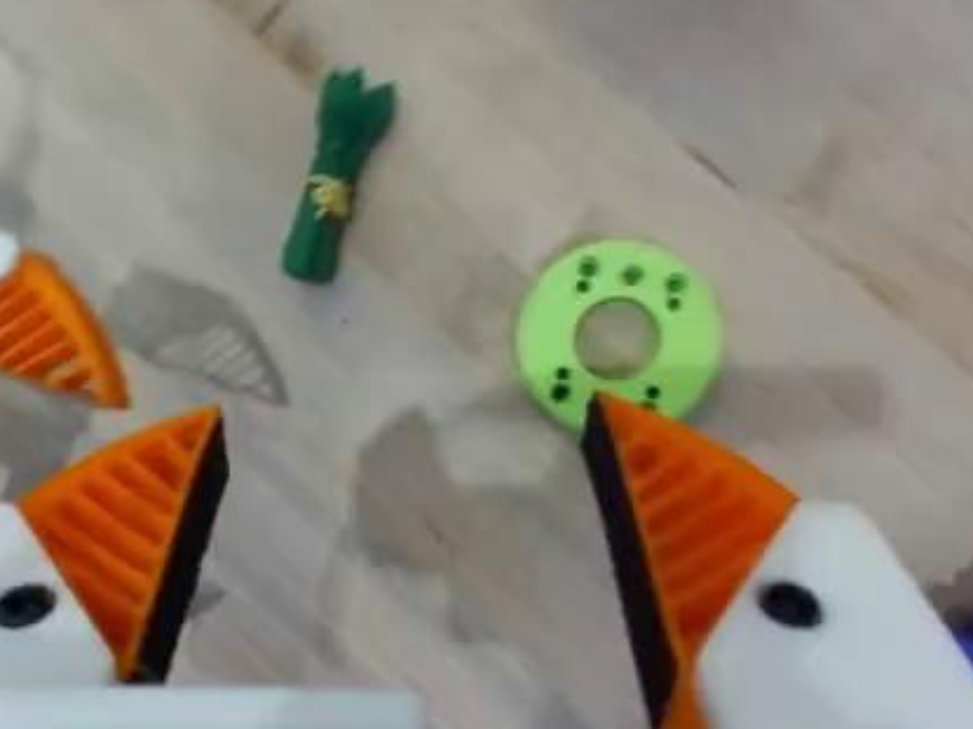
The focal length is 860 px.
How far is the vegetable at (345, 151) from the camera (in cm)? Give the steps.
Real size ~ 10.6 cm
Opposite edges: (315, 281), (364, 71)
Size in pixels = sqrt((364 - 315)**2 + (281 - 71)**2) = 216 px
Depth = focal length * real size / size in pixels = 860 * 10.6 / 216 = 42.2 cm
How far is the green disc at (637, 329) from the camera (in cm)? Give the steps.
Real size ~ 8.9 cm
Opposite edges: (516, 345), (721, 318)
Size in pixels = sqrt((721 - 516)**2 + (345 - 318)**2) = 207 px
Depth = focal length * real size / size in pixels = 860 * 8.9 / 207 = 37.0 cm
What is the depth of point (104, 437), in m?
0.445
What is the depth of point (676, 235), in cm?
39.7
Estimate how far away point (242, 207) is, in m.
0.431
